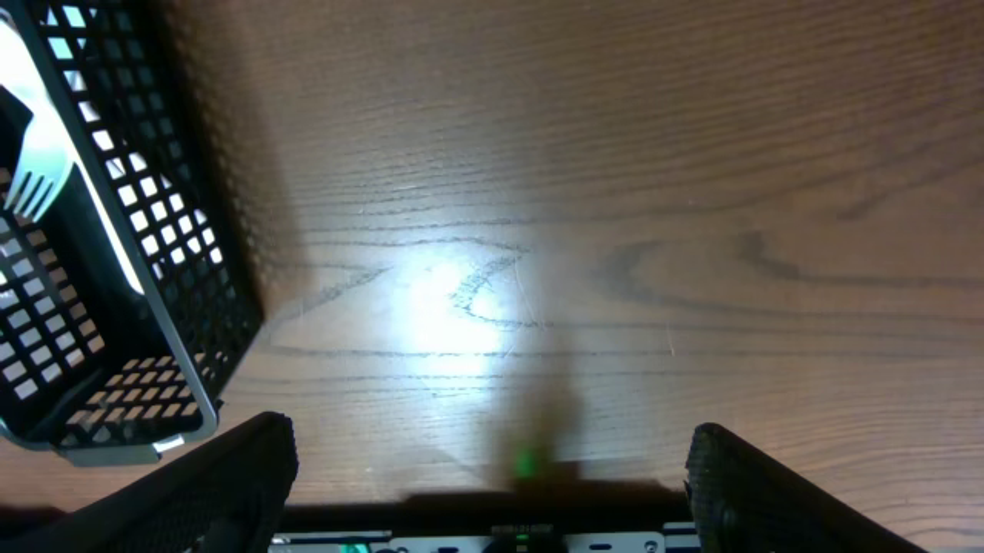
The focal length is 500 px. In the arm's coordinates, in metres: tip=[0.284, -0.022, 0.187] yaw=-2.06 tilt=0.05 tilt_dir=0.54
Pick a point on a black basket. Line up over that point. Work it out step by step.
Black basket: at (120, 358)
Going straight down, the gripper lands at: (505, 195)
Offset right in the image ≈ -0.252 m
Offset up in the image ≈ -0.110 m
Image right, in the arm's axes = (cos(yaw), sin(yaw)) = (cos(-2.06), sin(-2.06)) = (-0.470, -0.883)
Image up, in the arm's axes = (-sin(yaw), cos(yaw)) = (0.883, -0.470)
Move = offset right * image right + offset up * image up = -0.252 * (-0.470, -0.883) + (-0.110) * (0.883, -0.470) = (0.021, 0.274) m
New position = tip + move = (0.284, -0.022) + (0.021, 0.274) = (0.305, 0.252) m
Distance to move = sqrt(0.021^2 + 0.274^2) = 0.275 m
Already lined up (within 0.02 m)? 0.275 >= 0.02, so no
